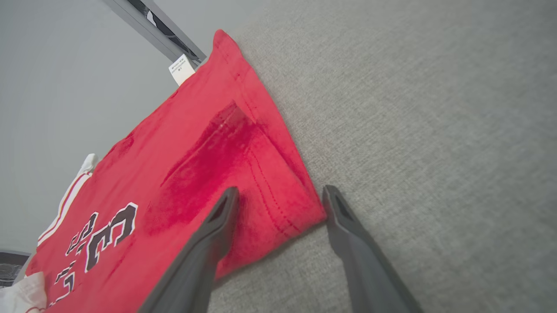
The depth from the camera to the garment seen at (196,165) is 4.8 in.
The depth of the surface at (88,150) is 24.0 in.
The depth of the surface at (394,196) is 3.2 in.
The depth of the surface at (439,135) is 3.2 in.
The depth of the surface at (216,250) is 3.0 in.
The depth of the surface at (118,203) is 7.9 in.
